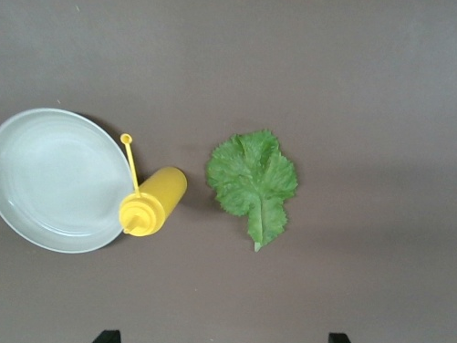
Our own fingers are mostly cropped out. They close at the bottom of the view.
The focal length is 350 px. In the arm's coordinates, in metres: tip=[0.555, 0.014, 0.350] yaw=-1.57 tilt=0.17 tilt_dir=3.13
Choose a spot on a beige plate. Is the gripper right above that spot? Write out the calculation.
Beige plate: at (47, 178)
Spot straight below the gripper: (241, 189)
Gap right in the image ~ -0.267 m
Gap up in the image ~ 0.015 m
Image right, in the arm's axes = (cos(yaw), sin(yaw)) = (cos(-1.57), sin(-1.57)) = (0.001, -1.000)
Image up, in the arm's axes = (-sin(yaw), cos(yaw)) = (1.000, 0.001)
Move = gap right * image right + gap up * image up = -0.267 * (0.001, -1.000) + 0.015 * (1.000, 0.001) = (0.015, 0.267) m
New position = tip + move = (0.555, 0.014) + (0.015, 0.267) = (0.570, 0.281) m
Length of the move = sqrt(0.015**2 + 0.267**2) = 0.267 m
Lined up (within 0.02 m)? 0.267 >= 0.02, so no
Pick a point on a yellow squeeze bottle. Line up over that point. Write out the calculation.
Yellow squeeze bottle: at (153, 202)
Spot straight below the gripper: (241, 189)
Gap right in the image ~ -0.086 m
Gap up in the image ~ 0.014 m, ignoring height (the point only appears below the landing spot because of the viewpoint)
Image right, in the arm's axes = (cos(yaw), sin(yaw)) = (cos(-1.57), sin(-1.57)) = (0.001, -1.000)
Image up, in the arm's axes = (-sin(yaw), cos(yaw)) = (1.000, 0.001)
Move = gap right * image right + gap up * image up = -0.086 * (0.001, -1.000) + 0.014 * (1.000, 0.001) = (0.014, 0.086) m
New position = tip + move = (0.555, 0.014) + (0.014, 0.086) = (0.569, 0.100) m
Length of the move = sqrt(0.014**2 + 0.086**2) = 0.087 m
Lined up to begin with (within 0.02 m)? 0.087 >= 0.02, so no
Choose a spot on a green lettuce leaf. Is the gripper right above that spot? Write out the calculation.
Green lettuce leaf: at (254, 180)
Spot straight below the gripper: (241, 189)
Gap right in the image ~ 0.019 m
Gap up in the image ~ 0.012 m
Image right, in the arm's axes = (cos(yaw), sin(yaw)) = (cos(-1.57), sin(-1.57)) = (0.001, -1.000)
Image up, in the arm's axes = (-sin(yaw), cos(yaw)) = (1.000, 0.001)
Move = gap right * image right + gap up * image up = 0.019 * (0.001, -1.000) + 0.012 * (1.000, 0.001) = (0.012, -0.019) m
New position = tip + move = (0.555, 0.014) + (0.012, -0.019) = (0.567, -0.005) m
Length of the move = sqrt(0.012**2 + (-0.019)**2) = 0.022 m
Lined up (within 0.02 m)? 0.022 >= 0.02, so no
